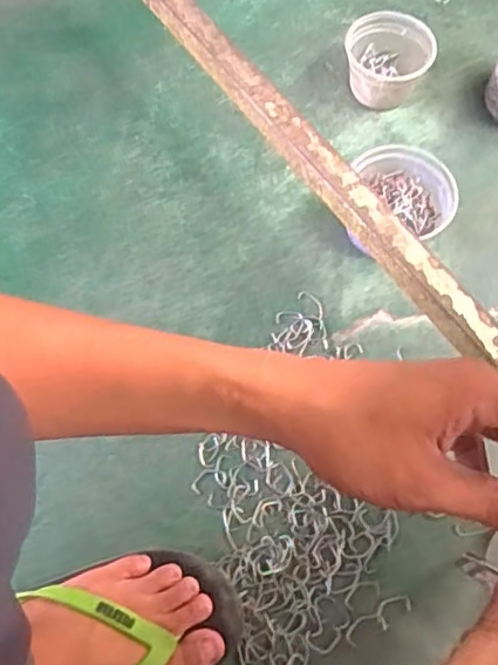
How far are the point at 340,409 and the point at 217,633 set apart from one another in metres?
0.357

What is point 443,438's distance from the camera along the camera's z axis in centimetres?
30.2

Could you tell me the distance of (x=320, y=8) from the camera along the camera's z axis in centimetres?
87.4

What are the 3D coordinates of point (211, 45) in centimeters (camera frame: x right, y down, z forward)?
(-3.6, -28.2, 63.0)

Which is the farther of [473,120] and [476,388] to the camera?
[473,120]

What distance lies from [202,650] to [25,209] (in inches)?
19.40

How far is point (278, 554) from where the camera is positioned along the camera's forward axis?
0.620m

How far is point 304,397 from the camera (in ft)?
1.004

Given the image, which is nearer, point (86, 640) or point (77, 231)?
point (86, 640)

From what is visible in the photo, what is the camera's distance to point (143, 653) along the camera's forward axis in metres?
0.551

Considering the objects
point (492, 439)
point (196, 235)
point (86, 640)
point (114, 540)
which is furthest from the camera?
point (196, 235)

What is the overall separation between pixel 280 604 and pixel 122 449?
20.4 centimetres

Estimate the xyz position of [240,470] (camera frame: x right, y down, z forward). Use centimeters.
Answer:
(-0.7, 13.0, 64.7)

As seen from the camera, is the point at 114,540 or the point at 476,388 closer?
the point at 476,388

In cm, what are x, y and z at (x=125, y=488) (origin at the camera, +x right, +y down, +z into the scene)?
(-11.7, 14.6, 64.7)

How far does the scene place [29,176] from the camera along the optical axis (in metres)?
0.767

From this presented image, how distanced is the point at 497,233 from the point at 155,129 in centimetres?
41.9

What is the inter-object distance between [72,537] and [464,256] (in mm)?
495

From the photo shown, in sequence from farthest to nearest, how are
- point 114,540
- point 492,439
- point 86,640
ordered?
point 114,540, point 86,640, point 492,439

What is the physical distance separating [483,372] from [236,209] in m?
0.495

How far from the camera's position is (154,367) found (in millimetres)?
315

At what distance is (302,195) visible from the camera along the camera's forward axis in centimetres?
75.6

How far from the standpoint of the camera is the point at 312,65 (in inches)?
32.55
